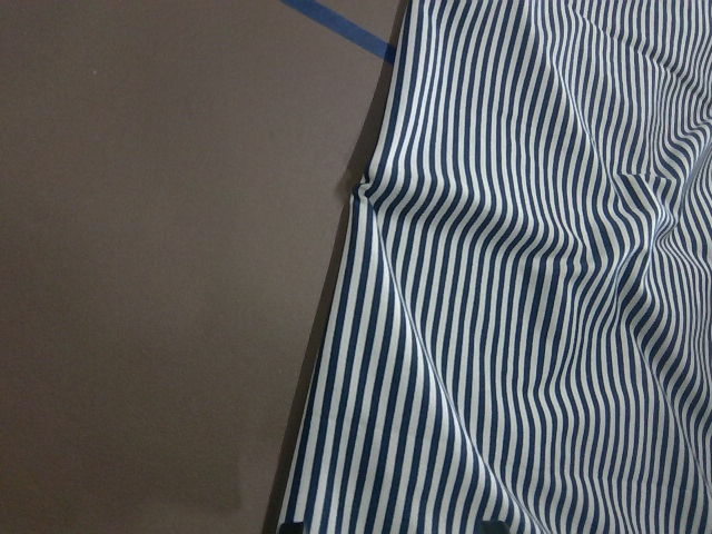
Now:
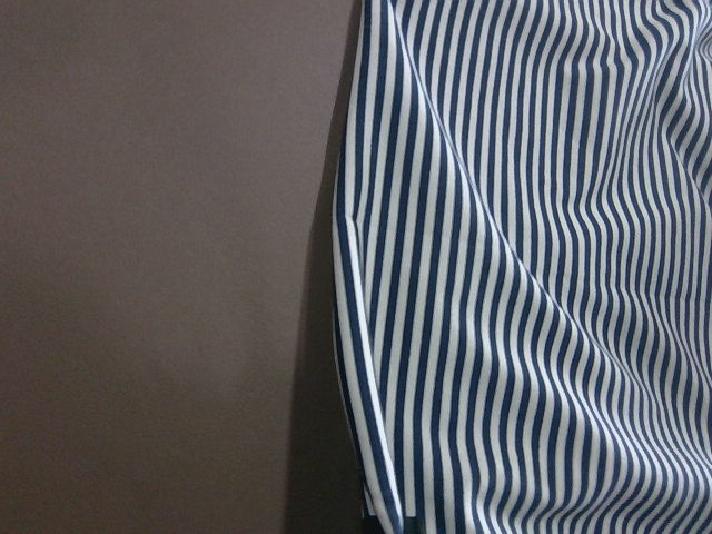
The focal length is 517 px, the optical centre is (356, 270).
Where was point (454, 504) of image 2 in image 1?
out of view
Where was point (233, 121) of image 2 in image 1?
[219, 339]
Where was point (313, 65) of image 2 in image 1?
[297, 277]
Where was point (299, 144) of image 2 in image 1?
[280, 355]
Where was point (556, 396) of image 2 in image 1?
out of view
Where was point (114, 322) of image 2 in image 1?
out of view
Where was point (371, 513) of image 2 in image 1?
out of view
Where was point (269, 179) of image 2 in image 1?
[249, 393]
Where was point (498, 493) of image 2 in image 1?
out of view
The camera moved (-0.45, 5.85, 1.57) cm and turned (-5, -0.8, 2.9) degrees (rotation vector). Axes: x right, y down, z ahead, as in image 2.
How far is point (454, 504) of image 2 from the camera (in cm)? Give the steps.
In image 1: out of view, so can't triangulate
Estimated depth ≈ 16.6 cm
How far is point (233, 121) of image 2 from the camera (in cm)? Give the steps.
In image 1: (219, 339)
Lens distortion: small
Corrected for the turn = (219, 339) rotated by (5, 0.8, -2.9) degrees = (230, 300)
Parallax in y = 300 - 121 = 179 px
Pixels from centre = 300 - 270 = 30 px
Depth = (focal length · move down - pixels from centre · move ahead) / parallax = (517 · 5.85 - 30 · 1.57) / 179 = (3024.45 - 47.1) / 179 = 2977.35 / 179 = 16.6 cm
